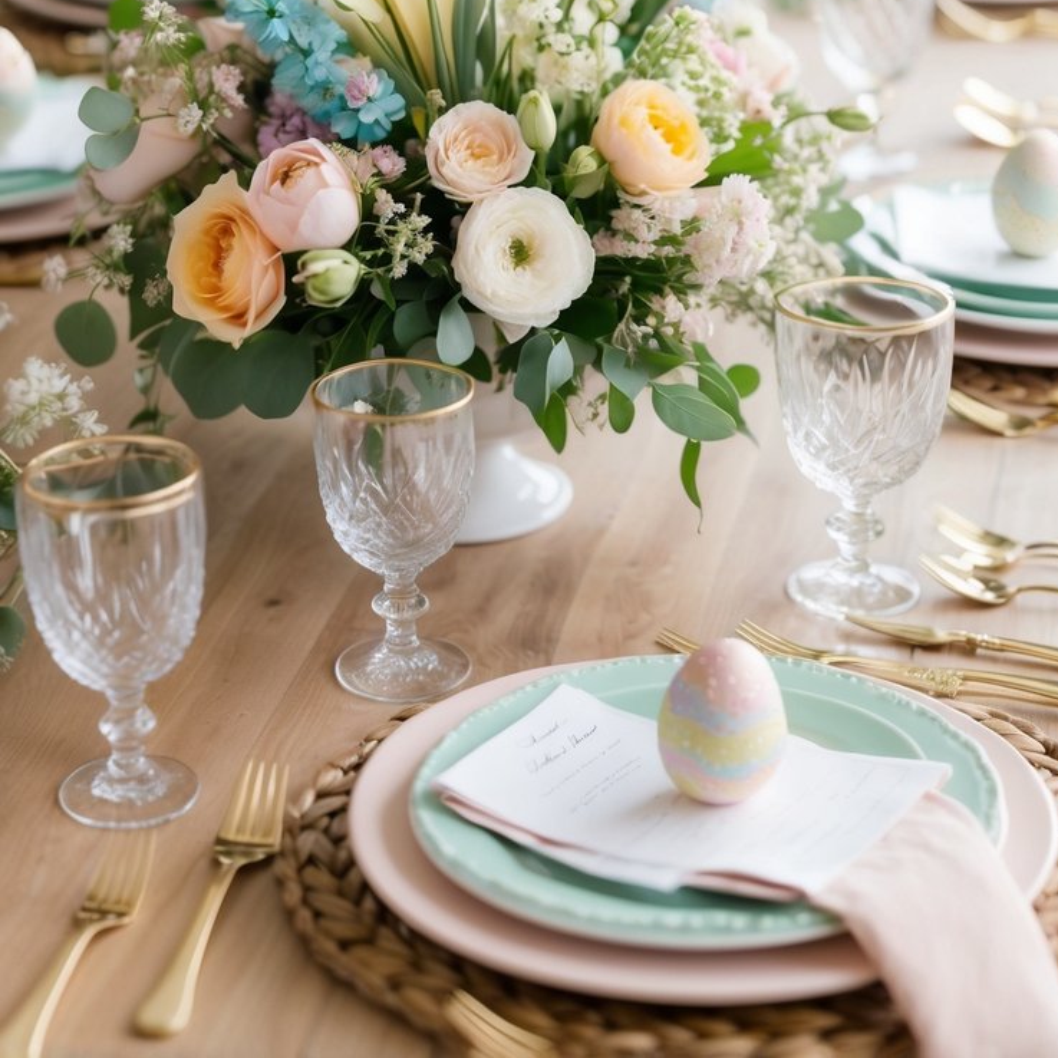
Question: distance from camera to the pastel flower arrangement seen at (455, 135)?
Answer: 1.45m

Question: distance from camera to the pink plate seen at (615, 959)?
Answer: 1.17m

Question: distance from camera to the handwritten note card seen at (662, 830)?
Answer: 1.23m

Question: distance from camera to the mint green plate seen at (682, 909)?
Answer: 1.19m

